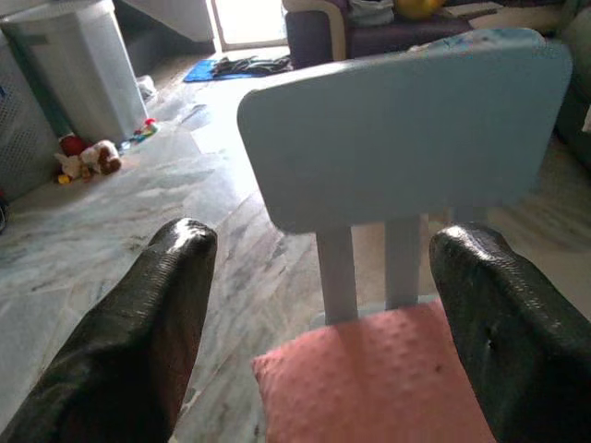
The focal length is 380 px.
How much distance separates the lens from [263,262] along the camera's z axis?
100.3cm

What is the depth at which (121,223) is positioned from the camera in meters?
1.180

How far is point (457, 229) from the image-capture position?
9.4 centimetres

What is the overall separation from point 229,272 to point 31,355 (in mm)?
492

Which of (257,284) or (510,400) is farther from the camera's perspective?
(257,284)

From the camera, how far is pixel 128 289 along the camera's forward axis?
0.068 metres

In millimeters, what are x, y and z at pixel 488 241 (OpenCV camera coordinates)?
(41, 4, 83)

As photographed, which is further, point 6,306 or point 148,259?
point 6,306

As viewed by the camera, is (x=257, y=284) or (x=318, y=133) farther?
(x=257, y=284)

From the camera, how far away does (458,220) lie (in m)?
0.471

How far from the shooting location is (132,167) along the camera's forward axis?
141.5cm

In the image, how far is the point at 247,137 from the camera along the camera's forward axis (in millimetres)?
382

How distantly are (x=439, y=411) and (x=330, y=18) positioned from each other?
1.296 m

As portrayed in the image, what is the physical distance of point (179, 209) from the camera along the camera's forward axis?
1.201m

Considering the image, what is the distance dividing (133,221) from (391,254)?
952mm

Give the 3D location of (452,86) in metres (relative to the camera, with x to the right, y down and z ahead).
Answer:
(0.153, -0.138, 0.383)

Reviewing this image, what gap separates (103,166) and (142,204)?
30.6 centimetres

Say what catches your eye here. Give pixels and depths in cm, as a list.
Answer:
- pillow [374,387]: 38.7 cm
